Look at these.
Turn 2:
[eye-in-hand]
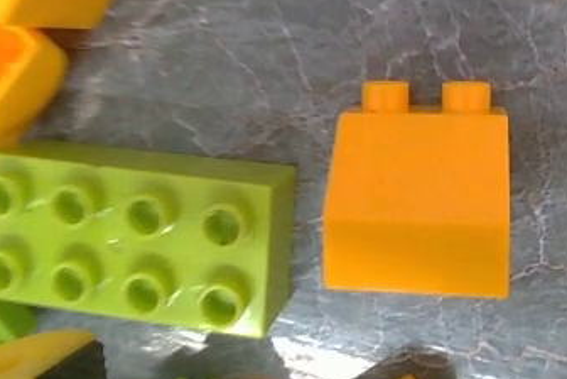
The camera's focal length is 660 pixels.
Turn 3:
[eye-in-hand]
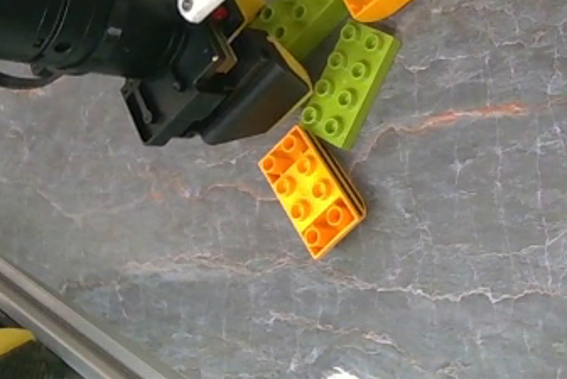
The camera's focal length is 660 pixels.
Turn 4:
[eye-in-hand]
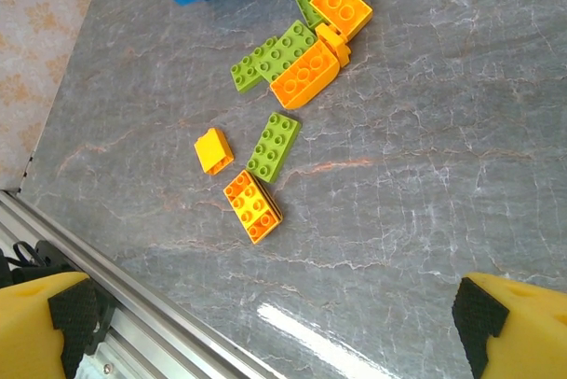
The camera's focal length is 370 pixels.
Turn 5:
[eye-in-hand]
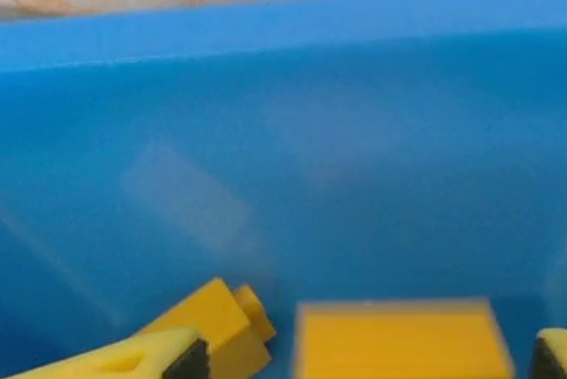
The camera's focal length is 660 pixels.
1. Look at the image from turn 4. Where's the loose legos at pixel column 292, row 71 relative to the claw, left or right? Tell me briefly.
Hmm, right.
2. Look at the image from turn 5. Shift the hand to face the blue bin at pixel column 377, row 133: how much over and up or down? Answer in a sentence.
That's 0.1 centimetres to the right and 1.6 centimetres up.
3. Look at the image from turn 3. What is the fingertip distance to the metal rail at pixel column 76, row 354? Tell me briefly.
Something like 39.9 centimetres.
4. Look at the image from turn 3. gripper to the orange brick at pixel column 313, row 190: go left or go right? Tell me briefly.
My answer: left.
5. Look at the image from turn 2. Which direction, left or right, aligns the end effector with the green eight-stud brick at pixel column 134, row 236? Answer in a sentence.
Pretty sure it's left.
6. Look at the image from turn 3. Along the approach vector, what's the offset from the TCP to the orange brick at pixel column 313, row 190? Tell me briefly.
21.1 centimetres.
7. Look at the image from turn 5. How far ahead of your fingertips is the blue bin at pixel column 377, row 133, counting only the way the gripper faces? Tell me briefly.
About 3.9 centimetres, forward only.
